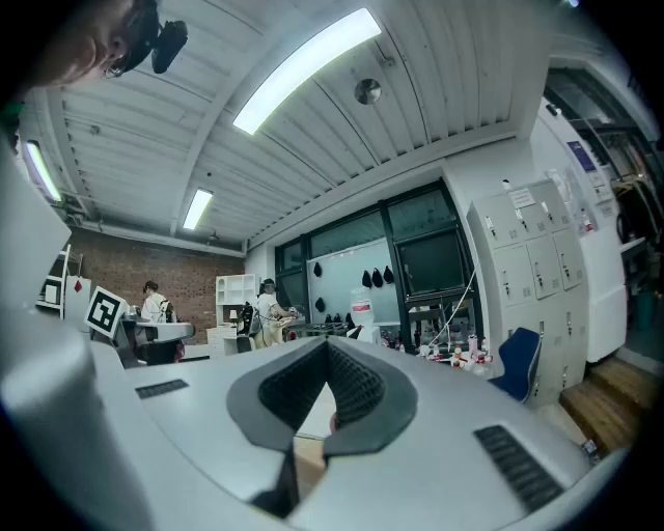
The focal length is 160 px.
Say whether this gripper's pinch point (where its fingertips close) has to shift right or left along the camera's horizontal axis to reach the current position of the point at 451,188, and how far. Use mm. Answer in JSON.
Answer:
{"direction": "right", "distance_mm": 1441}

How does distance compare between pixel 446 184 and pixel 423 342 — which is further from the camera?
pixel 423 342

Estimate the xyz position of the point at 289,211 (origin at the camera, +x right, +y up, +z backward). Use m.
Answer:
(-0.775, 0.988, -2.919)

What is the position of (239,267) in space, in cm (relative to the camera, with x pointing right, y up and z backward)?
(-255.1, -14.8, -405.4)

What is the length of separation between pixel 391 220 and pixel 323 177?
1.229 meters

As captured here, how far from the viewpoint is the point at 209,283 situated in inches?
130.49

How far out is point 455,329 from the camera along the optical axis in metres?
1.791

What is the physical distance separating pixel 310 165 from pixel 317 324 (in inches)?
96.78

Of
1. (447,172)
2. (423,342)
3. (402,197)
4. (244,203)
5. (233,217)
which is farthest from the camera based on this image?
(233,217)

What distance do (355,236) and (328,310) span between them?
1377 mm

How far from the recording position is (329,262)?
9.316ft

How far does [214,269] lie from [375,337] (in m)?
3.996

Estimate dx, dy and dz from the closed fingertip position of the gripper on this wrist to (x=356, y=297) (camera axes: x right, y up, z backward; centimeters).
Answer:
(31.2, -35.5, -166.0)

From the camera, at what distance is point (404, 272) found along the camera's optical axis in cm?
203.4

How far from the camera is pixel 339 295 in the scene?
2.607 meters

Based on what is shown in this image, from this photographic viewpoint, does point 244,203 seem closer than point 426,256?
No

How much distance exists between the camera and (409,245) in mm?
2056

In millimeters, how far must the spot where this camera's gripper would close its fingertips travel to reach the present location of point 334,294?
2616

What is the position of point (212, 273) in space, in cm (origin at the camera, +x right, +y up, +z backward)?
(-298.0, -29.1, -342.7)

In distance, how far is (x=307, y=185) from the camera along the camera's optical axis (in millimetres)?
2282

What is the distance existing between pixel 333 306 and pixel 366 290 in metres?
1.046

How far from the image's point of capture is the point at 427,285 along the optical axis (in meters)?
1.933

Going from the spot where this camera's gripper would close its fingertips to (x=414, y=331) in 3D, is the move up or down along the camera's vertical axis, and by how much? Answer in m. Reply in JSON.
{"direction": "down", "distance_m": 0.931}

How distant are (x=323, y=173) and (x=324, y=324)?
2.365m

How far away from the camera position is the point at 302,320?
10.045ft

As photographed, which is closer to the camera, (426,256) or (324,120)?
(324,120)

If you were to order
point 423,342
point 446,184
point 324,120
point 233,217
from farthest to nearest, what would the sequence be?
point 233,217, point 423,342, point 446,184, point 324,120
